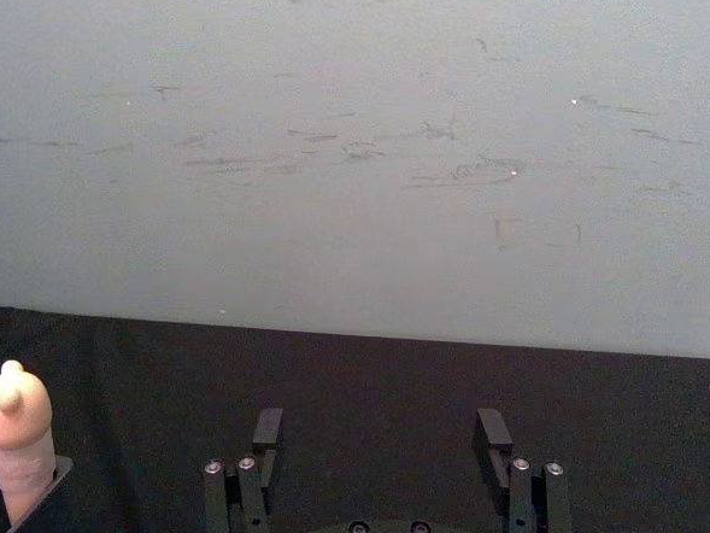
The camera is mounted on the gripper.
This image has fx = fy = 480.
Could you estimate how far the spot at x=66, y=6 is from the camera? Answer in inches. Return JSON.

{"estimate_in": 14.4}

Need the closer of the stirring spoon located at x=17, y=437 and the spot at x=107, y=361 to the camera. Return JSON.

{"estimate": "stirring spoon located at x=17, y=437"}

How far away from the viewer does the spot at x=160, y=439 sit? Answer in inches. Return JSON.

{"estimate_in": 12.8}

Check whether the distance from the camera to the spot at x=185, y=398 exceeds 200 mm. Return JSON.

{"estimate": true}

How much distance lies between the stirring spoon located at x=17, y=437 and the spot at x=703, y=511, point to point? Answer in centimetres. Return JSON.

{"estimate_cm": 33.2}

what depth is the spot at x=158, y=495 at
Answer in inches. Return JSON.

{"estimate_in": 11.2}

